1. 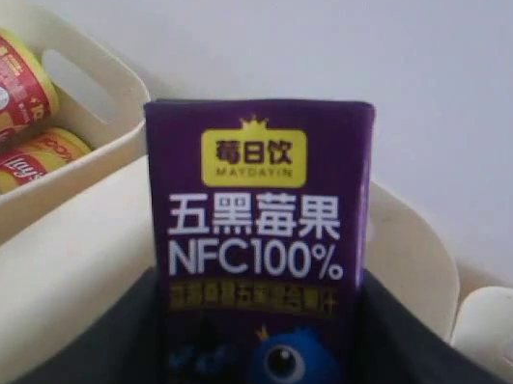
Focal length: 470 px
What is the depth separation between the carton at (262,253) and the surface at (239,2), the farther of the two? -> 8.9 inches.
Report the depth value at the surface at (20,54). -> 13.4 inches.
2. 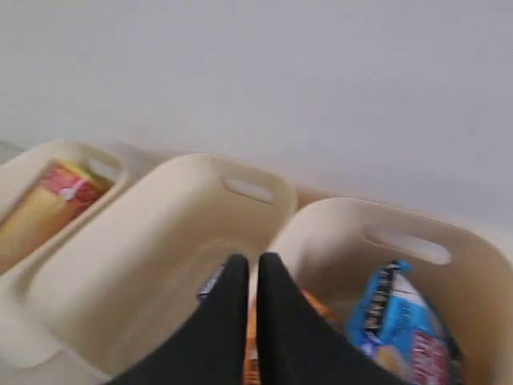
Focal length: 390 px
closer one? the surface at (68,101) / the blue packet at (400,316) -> The blue packet at (400,316).
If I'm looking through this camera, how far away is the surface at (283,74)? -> 13.8 inches.
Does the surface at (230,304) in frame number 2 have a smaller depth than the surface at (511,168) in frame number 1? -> Yes.
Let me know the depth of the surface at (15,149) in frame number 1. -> 13.9 inches.
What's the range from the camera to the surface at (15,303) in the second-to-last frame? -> 8.5 inches.
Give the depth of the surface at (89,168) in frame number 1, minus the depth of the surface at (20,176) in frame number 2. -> -11.1 inches.
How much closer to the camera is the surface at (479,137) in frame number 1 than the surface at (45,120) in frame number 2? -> 18.6 inches.
